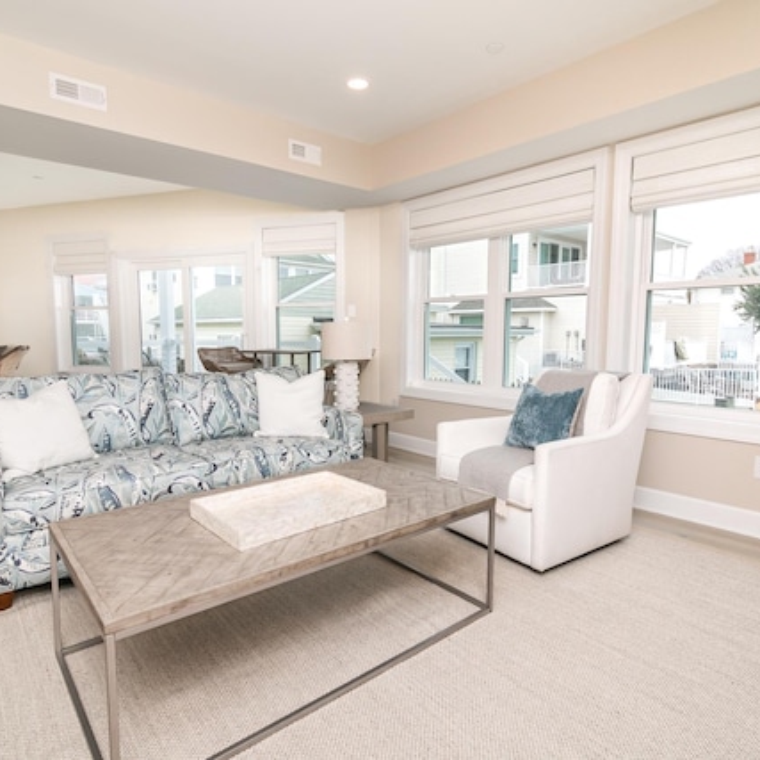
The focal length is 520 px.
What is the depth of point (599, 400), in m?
2.817
